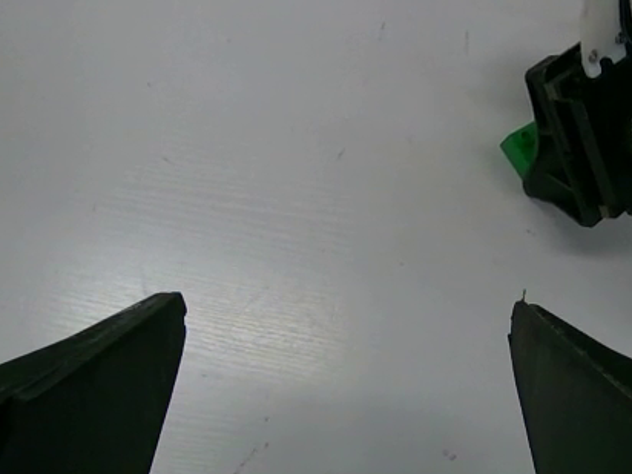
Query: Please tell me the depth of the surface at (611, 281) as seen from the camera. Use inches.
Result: The camera's distance to the surface at (611, 281) comes out to 15.9 inches.
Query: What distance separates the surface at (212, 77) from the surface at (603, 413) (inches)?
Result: Going straight from the surface at (212, 77) to the surface at (603, 413) covers 15.3 inches.
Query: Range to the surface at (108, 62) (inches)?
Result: The surface at (108, 62) lies at roughly 16.9 inches from the camera.
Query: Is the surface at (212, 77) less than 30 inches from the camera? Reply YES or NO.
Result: YES
